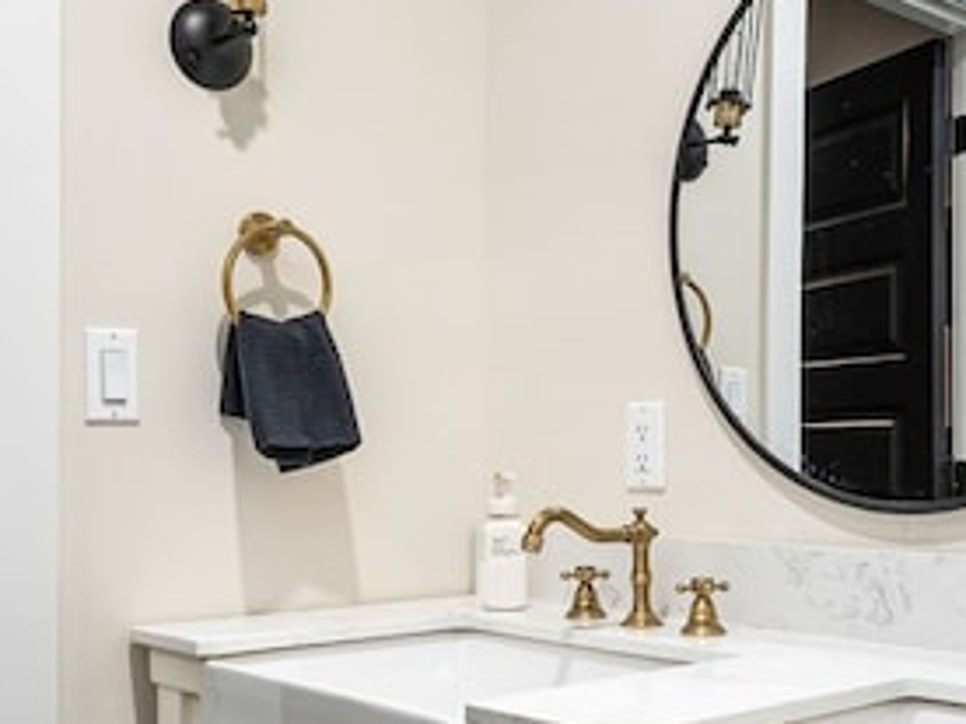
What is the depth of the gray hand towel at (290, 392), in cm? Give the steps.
Edges: (292, 315), (292, 471)
Real size ~ 20.7 cm
Apparent size = 471 - 315 = 156 px
Focal length ~ 1370 px
Distance = focal length * real size / apparent size = 1370 * 20.7 / 156 = 181.8 cm
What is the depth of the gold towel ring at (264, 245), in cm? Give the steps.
Edges: (221, 269), (332, 270)
Real size ~ 15.1 cm
Apparent size = sqrt((332 - 221)**2 + (270 - 269)**2) = 111 px
Distance = focal length * real size / apparent size = 1370 * 15.1 / 111 = 186.4 cm
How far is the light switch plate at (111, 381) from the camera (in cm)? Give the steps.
Edges: (111, 327), (112, 424)
Real size ~ 12.2 cm
Apparent size = sqrt((112 - 111)**2 + (424 - 327)**2) = 97 px
Distance = focal length * real size / apparent size = 1370 * 12.2 / 97 = 172.3 cm
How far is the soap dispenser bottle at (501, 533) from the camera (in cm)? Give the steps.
Edges: (502, 472), (501, 612)
Real size ~ 19.8 cm
Apparent size = sqrt((502 - 501)**2 + (612 - 472)**2) = 140 px
Distance = focal length * real size / apparent size = 1370 * 19.8 / 140 = 193.8 cm
